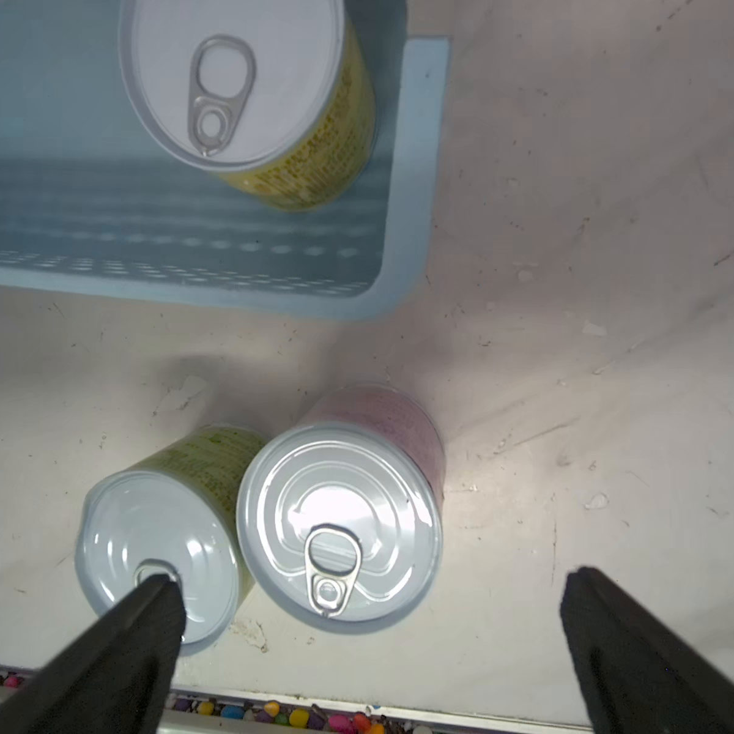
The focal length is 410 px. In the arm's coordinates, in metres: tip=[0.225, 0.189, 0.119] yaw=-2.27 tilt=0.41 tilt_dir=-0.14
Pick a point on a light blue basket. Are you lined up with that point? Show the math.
Light blue basket: pixel (39, 194)
Going straight down, the gripper lands at: (401, 500)
Gap right in the picture: about -0.205 m
Gap up in the picture: about 0.115 m
Picture right, in the arm's axes = (cos(yaw), sin(yaw)) = (cos(-2.27), sin(-2.27)) = (-0.644, -0.765)
Picture up, in the arm's axes = (-sin(yaw), cos(yaw)) = (0.765, -0.644)
Move = gap right * picture right + gap up * picture up = -0.205 * (-0.644, -0.765) + 0.115 * (0.765, -0.644) = (0.220, 0.083) m
New position = tip + move = (0.225, 0.189) + (0.220, 0.083) = (0.445, 0.272) m
Length of the move = sqrt(0.220^2 + 0.083^2) = 0.235 m
Lined up (within 0.02 m)? 0.235 >= 0.02, so no
